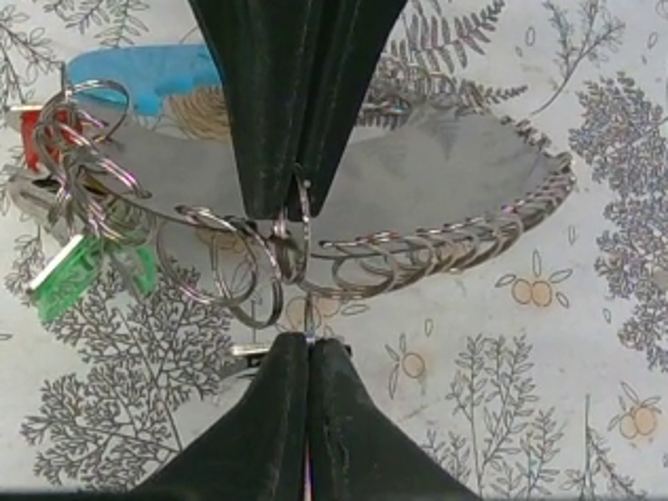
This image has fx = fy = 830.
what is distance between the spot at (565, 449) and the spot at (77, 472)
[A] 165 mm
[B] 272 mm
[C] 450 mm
A
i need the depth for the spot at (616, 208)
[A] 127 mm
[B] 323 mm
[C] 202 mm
B
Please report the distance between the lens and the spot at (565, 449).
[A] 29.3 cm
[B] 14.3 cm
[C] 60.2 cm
A
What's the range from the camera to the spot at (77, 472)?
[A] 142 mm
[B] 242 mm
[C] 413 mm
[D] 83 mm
B
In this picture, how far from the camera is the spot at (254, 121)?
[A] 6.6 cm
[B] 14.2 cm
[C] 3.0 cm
B
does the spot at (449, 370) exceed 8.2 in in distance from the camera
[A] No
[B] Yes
B
